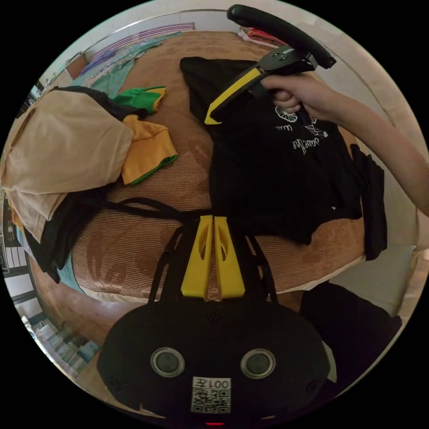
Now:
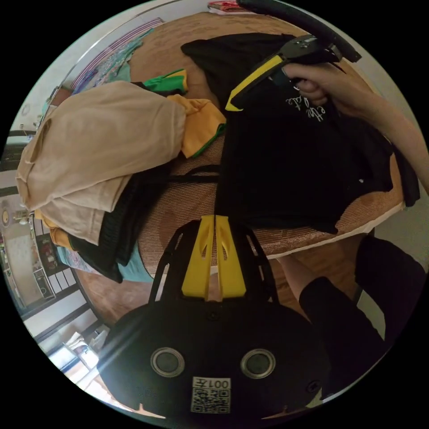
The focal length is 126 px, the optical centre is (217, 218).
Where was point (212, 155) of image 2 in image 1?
[151, 186]
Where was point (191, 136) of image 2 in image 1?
[133, 163]
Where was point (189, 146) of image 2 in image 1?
[128, 173]
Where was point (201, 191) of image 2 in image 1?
[128, 222]
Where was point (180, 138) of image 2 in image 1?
[119, 164]
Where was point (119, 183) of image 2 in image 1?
[56, 199]
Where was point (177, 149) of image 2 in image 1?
[115, 175]
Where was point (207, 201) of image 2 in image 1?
[131, 233]
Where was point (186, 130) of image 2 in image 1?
[129, 156]
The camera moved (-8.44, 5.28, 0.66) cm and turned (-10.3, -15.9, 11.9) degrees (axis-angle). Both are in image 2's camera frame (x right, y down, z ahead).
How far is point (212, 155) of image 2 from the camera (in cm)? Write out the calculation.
In image 1: (151, 186)
Lens distortion: too large to triangulate
Depth ≈ 26.2 cm
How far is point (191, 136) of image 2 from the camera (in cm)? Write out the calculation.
In image 1: (133, 163)
Lens distortion: too large to triangulate
Depth ≈ 23.3 cm
